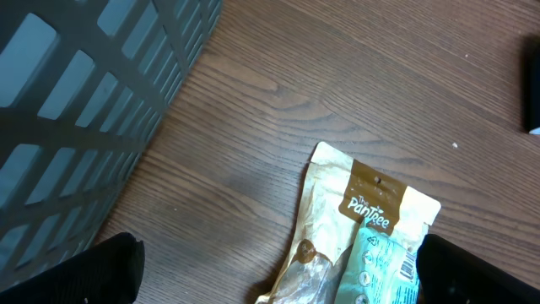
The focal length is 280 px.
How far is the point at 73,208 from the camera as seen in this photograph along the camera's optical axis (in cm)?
18.1

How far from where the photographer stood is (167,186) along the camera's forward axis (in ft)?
0.916

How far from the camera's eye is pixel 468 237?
0.314m

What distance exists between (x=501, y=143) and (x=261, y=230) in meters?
0.305

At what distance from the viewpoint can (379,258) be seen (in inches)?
10.12

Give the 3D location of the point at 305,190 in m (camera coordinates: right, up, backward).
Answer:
(0.035, -0.038, -0.281)

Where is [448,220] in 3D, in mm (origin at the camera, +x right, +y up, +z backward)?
(203, -78, -313)

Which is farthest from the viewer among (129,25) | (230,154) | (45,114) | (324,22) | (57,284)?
(324,22)

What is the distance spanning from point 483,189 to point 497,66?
0.152 m

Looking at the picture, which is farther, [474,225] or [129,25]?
[474,225]

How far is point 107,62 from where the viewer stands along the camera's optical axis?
12.7 cm

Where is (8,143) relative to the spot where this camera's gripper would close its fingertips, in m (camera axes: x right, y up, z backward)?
(-0.092, 0.037, -0.001)

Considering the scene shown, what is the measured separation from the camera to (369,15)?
0.318 metres

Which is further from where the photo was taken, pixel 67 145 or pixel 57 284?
pixel 67 145

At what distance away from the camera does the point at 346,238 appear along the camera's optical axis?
273 millimetres

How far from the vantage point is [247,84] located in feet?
0.971

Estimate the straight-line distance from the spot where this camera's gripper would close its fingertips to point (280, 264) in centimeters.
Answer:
20.9

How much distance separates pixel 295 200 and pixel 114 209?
0.604 feet

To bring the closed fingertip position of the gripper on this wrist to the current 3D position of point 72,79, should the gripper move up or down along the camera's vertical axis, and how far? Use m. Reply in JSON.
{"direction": "up", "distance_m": 0.063}

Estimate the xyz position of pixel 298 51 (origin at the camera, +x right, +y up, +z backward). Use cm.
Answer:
(2.9, 11.3, -30.5)

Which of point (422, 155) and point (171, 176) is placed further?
point (422, 155)

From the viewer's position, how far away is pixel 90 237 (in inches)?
9.91

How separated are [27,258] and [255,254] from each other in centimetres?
18.4

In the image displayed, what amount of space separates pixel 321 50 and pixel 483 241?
0.953 ft

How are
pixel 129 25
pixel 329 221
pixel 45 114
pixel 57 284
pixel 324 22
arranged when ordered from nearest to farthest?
pixel 57 284, pixel 45 114, pixel 129 25, pixel 329 221, pixel 324 22

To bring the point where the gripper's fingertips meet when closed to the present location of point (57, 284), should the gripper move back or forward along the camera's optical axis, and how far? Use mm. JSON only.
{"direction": "back", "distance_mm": 32}

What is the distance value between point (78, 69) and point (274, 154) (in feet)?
0.669
